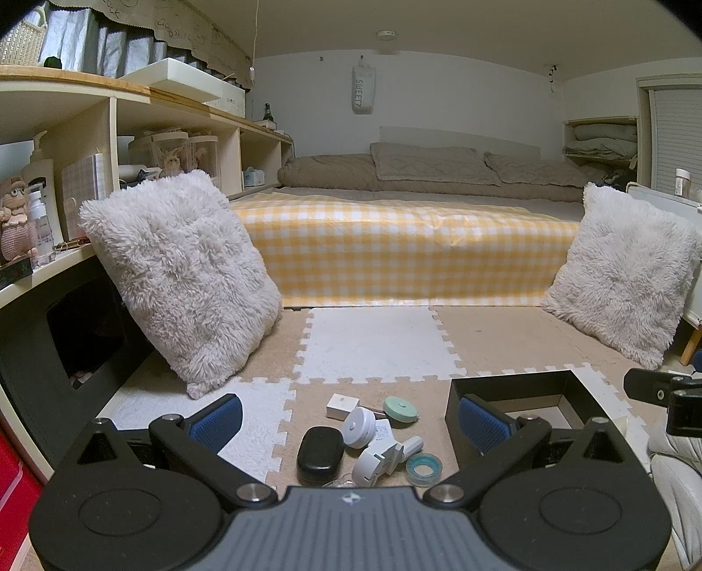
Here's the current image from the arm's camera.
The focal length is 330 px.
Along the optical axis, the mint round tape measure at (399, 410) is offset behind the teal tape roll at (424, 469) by 2.8 inches.
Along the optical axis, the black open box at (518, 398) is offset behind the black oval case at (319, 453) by 2.6 inches.
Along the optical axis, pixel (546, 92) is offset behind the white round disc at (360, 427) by 48.0 inches.
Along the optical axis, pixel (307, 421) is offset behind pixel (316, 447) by 3.4 inches.
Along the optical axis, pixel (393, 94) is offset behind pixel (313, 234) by 41.0 inches.
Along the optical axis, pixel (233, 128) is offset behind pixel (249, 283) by 14.1 inches.
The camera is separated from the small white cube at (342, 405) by 17.6 inches.
